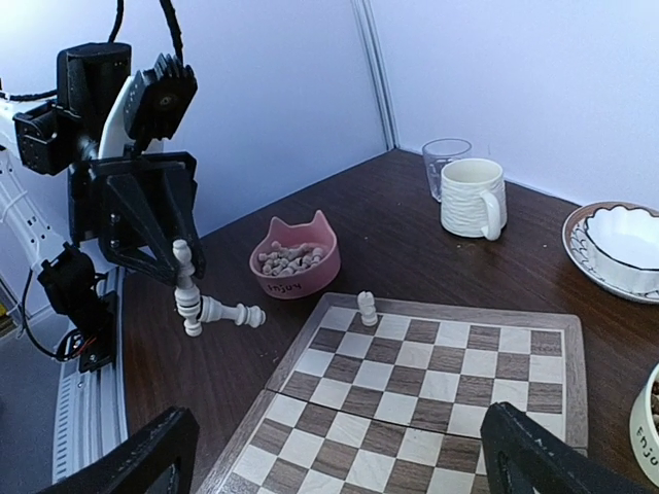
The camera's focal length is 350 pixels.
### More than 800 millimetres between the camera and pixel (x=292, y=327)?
no

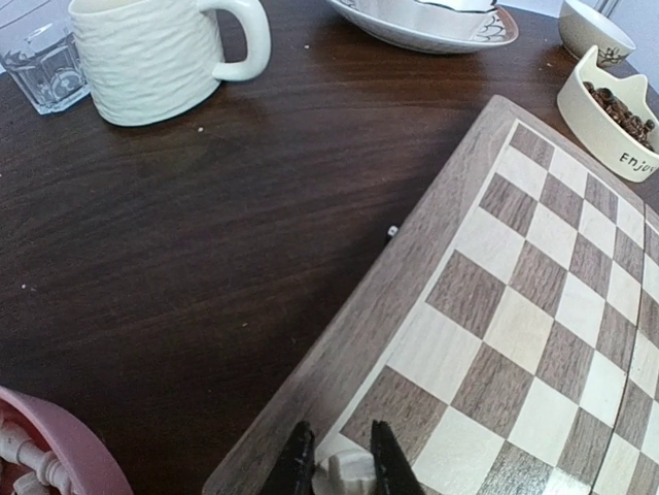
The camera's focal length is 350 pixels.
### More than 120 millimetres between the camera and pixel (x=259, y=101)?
yes

